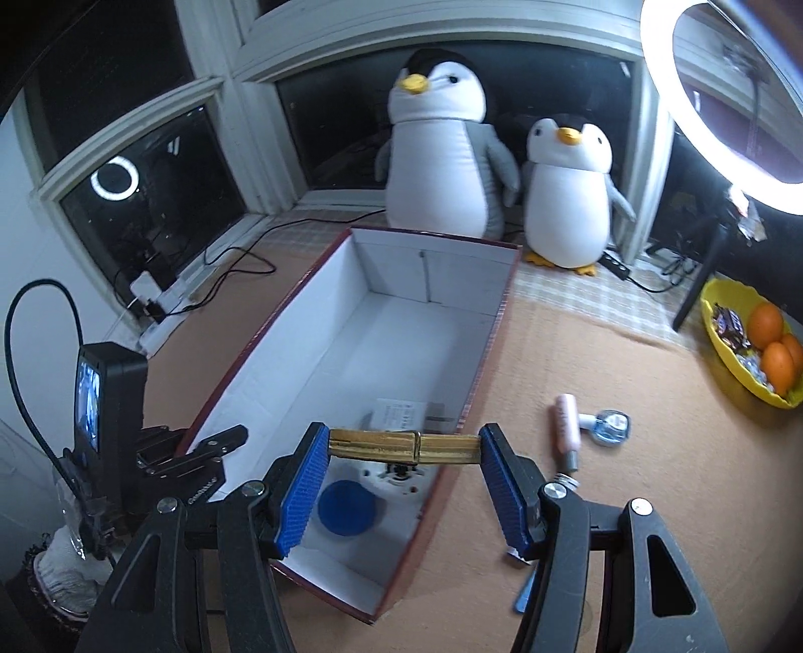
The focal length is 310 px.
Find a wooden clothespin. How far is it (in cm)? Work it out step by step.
Position in the image: (404, 448)
Edge pixels: (404, 464), (405, 431)
Span in the image = sqrt((405 - 404)**2 + (464 - 431)**2) = 33 px
Real span ~ 1.2 cm
Distance from the camera = focal length * real span / span in the image = 310 * 1.2 / 33 = 11.3 cm
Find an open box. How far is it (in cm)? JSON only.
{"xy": [443, 343], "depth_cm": 34.3}
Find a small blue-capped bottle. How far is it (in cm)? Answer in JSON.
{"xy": [610, 426], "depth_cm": 23.6}
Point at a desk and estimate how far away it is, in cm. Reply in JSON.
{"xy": [628, 392], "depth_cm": 26.7}
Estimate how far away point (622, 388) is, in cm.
27.1
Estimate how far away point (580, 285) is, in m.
0.371
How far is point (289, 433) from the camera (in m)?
0.300
